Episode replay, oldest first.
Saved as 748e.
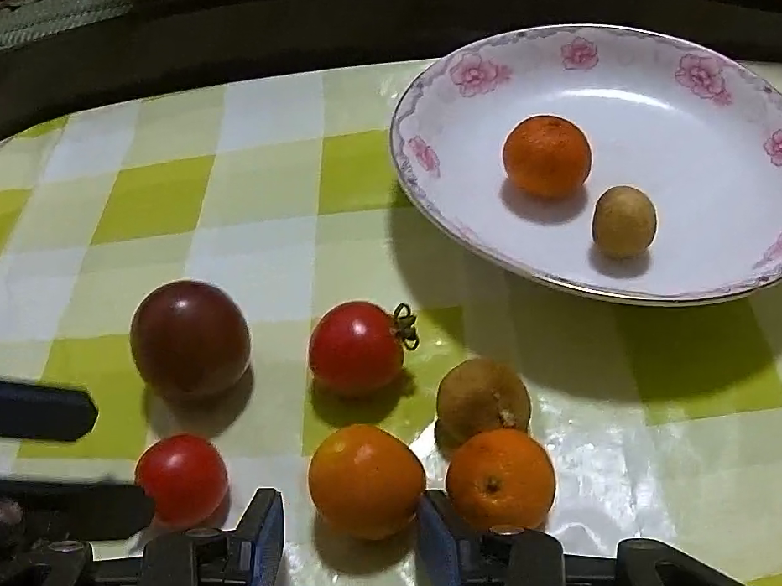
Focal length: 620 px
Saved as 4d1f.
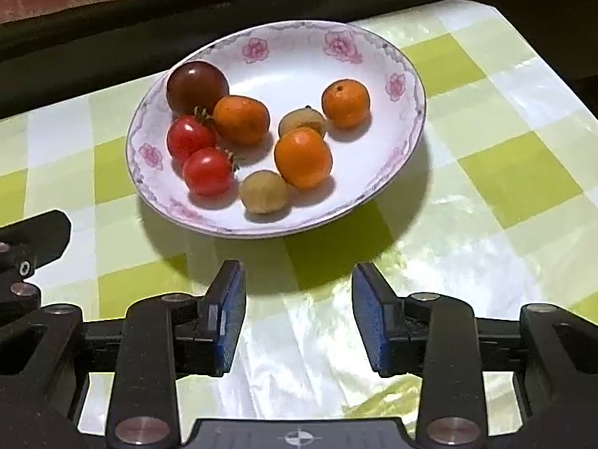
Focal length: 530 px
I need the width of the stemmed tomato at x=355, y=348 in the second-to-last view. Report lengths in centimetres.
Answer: 3.3 cm, roughly.
